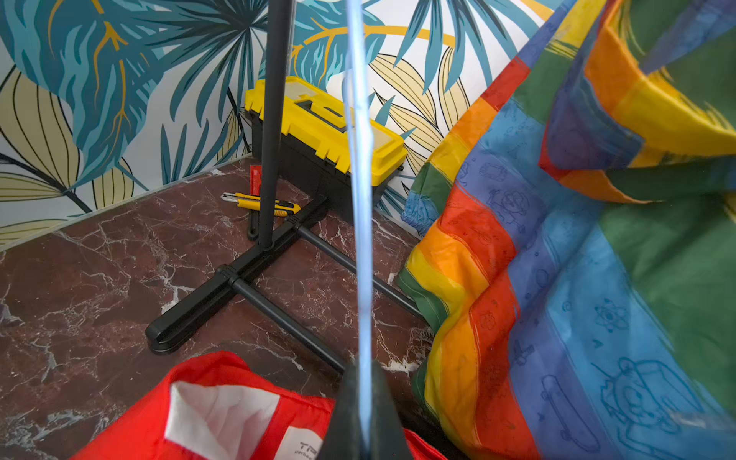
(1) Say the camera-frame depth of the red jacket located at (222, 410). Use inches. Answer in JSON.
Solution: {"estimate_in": 6.4}
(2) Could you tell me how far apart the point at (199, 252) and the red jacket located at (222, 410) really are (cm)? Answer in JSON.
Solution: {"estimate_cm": 35.5}
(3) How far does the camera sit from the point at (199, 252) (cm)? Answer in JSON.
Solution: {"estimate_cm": 45.1}
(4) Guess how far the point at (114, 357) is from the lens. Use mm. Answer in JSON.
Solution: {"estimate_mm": 320}
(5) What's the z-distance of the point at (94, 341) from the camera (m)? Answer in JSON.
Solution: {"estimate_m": 0.325}
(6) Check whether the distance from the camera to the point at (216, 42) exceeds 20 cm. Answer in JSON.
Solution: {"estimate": true}
